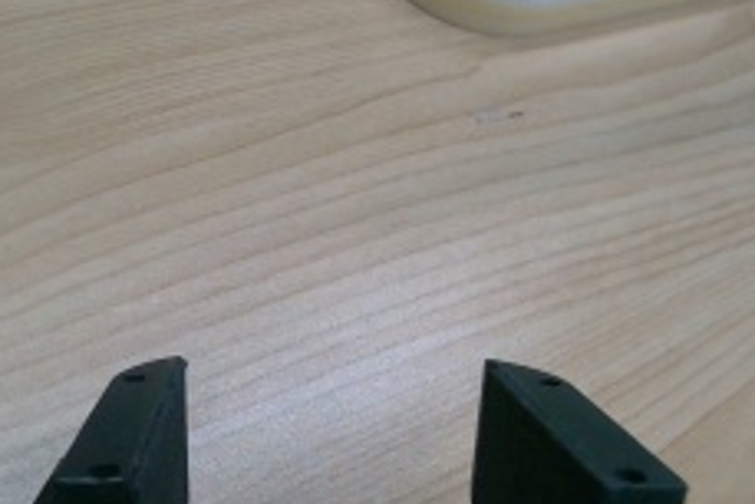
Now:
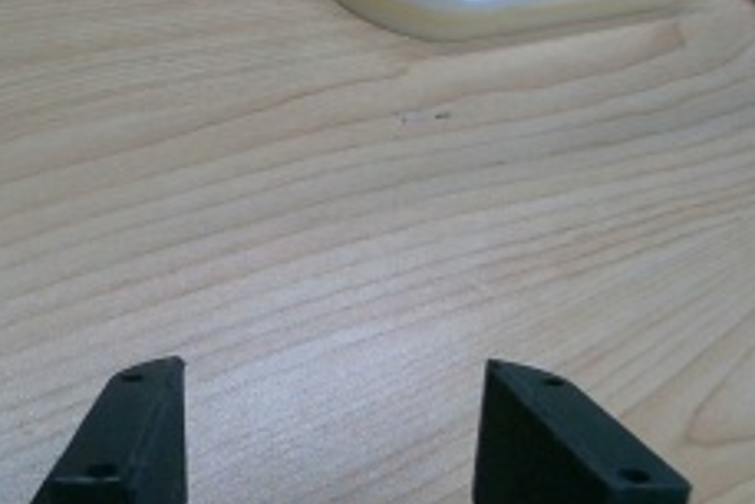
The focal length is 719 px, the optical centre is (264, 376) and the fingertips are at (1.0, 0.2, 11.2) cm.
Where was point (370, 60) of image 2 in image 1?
[442, 59]
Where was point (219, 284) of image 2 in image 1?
[308, 290]
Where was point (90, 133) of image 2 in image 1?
[178, 140]
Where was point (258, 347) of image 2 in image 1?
[349, 352]
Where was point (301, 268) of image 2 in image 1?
[386, 273]
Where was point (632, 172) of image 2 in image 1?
[707, 168]
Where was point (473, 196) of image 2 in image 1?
[549, 197]
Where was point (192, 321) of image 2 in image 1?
[285, 327]
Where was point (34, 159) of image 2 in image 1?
[127, 168]
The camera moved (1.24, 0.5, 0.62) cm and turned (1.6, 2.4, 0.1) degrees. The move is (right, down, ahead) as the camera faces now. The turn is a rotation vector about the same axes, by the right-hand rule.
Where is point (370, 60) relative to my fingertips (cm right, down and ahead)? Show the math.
In image 1: (442, 59)
Lens distortion: small
Without the rotation = (442, 59) rotated by (-1.6, -2.4, -0.1) degrees = (408, 85)
Parallax in x = 408 - 370 = 38 px
Pixels from centre = 408 - 264 = 144 px
Depth = (focal length * move right - pixels from centre * move ahead) / parallax = (719 * 1.24 - 144 * 0.62) / 38 = (891.56 - 89.28) / 38 = 802.28 / 38 = 21.1 cm
Right of the camera = (x - centre x) * depth / focal length = (370 - 264) * 21.1 / 719 = 3.1 cm
Down from the camera = (y - centre y) * depth / focal length = (60 - 376) * 21.1 / 719 = -9.3 cm
From the fingertips = (right, down, depth) - fingertips = (3.1, -9.3, 21.1) - (1.0, 0.2, 11.2) = (2.1, -9.5, 9.9) cm
Is that point where the fingertips would close? no
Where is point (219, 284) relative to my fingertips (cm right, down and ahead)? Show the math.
In image 1: (308, 290)
Lens distortion: small
Without the rotation = (308, 290) rotated by (-1.6, -2.4, -0.1) degrees = (278, 310)
Parallax in x = 278 - 219 = 59 px
Pixels from centre = 278 - 264 = 14 px
Depth = (focal length * move right - pixels from centre * move ahead) / parallax = (719 * 1.24 - 14 * 0.62) / 59 = (891.56 - 8.68) / 59 = 882.88 / 59 = 15.0 cm
Right of the camera = (x - centre x) * depth / focal length = (219 - 264) * 15.0 / 719 = -0.9 cm
Down from the camera = (y - centre y) * depth / focal length = (284 - 376) * 15.0 / 719 = -1.9 cm
From the fingertips = (right, down, depth) - fingertips = (-0.9, -1.9, 15.0) - (1.0, 0.2, 11.2) = (-1.9, -2.1, 3.8) cm
Is that point where the fingertips would close? no
